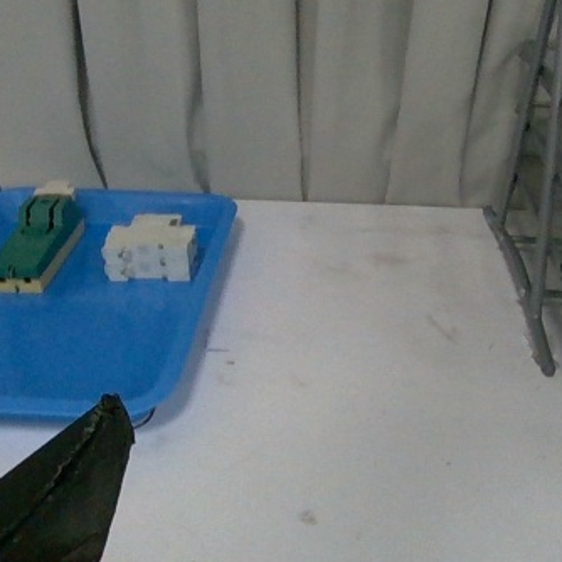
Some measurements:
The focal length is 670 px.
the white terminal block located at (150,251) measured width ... 8.1 cm.
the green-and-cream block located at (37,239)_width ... 5.1 cm.
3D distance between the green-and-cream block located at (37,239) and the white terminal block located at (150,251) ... 10.6 cm.
